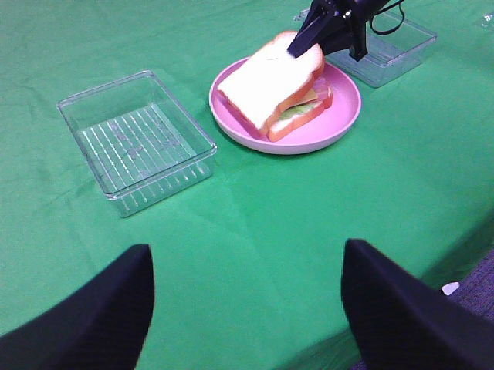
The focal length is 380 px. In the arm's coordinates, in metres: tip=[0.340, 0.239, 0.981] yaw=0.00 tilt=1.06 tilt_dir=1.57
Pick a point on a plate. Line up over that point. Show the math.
Plate: at (319, 132)
Going straight down, the gripper lands: below the picture
Error right in the picture: about 0.108 m
Error up in the picture: about 0.317 m
Picture right, in the arm's axes = (cos(yaw), sin(yaw)) = (cos(0.00), sin(0.00)) = (1.000, 0.000)
Picture up, in the arm's axes = (-sin(yaw), cos(yaw)) = (0.000, 1.000)
Move = error right * picture right + error up * picture up = 0.108 * (1.000, 0.000) + 0.317 * (0.000, 1.000) = (0.108, 0.317) m
Goal = tip + move = (0.340, 0.239) + (0.108, 0.317) = (0.448, 0.556) m
Distance to move = sqrt(0.108^2 + 0.317^2) = 0.335 m
Lined up before the move (within 0.02 m)? 0.335 >= 0.02, so no
